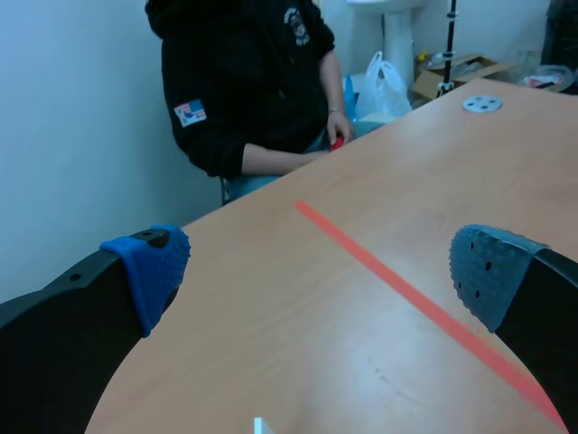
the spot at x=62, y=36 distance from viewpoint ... 73 cm
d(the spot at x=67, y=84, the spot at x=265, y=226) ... 57 cm
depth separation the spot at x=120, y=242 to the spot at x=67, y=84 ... 66 cm
